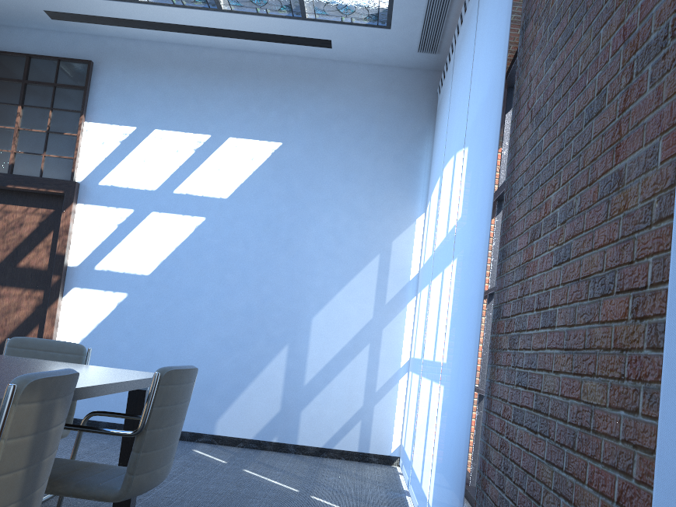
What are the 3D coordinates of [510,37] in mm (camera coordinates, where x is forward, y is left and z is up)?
(5395, -1334, 1664)

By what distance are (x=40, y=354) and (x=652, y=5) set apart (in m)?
4.00

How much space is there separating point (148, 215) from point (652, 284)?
620cm

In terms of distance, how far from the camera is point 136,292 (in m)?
6.93

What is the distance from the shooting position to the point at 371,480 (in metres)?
5.75

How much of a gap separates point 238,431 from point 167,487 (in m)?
2.04

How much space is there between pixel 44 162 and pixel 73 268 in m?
1.12

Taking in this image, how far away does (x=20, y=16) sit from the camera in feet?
23.2

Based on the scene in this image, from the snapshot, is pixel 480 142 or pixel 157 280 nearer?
pixel 480 142

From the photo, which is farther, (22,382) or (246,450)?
(246,450)

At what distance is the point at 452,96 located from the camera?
18.1 ft

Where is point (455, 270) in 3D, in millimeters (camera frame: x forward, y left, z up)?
(4030, -689, -103)

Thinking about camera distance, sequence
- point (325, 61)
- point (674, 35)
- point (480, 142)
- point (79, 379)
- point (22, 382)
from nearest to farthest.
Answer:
point (674, 35) → point (22, 382) → point (79, 379) → point (480, 142) → point (325, 61)

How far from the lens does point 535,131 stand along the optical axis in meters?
2.70

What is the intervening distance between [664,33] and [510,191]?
1538 millimetres

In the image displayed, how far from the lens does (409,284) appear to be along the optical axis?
685cm

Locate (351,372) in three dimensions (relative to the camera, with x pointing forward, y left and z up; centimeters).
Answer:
(675, -13, -118)

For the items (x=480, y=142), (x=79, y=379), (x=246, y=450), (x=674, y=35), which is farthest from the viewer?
(x=246, y=450)

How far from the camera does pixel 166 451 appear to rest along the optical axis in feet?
10.1

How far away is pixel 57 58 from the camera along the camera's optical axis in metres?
7.21

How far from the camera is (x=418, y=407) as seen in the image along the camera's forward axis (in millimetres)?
5330

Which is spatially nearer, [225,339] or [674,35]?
[674,35]

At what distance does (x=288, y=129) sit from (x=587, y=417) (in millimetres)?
5781
